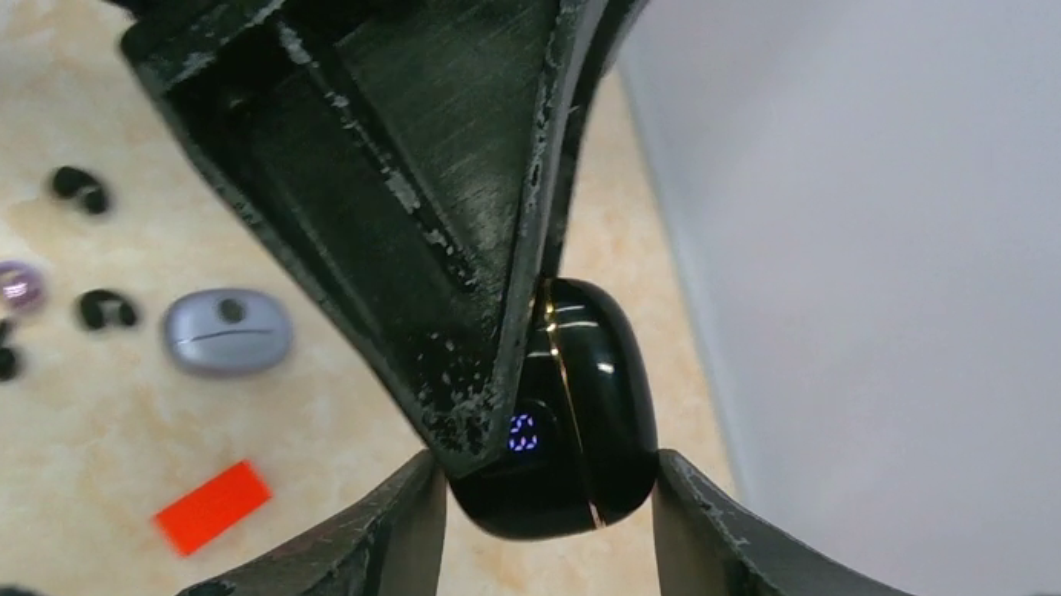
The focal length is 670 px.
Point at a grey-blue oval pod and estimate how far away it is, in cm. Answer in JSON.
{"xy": [226, 325], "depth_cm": 34.2}
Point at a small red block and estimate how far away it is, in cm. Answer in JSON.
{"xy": [200, 517], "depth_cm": 32.8}
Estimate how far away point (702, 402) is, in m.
0.600
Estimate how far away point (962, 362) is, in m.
0.474
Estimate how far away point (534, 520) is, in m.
0.129
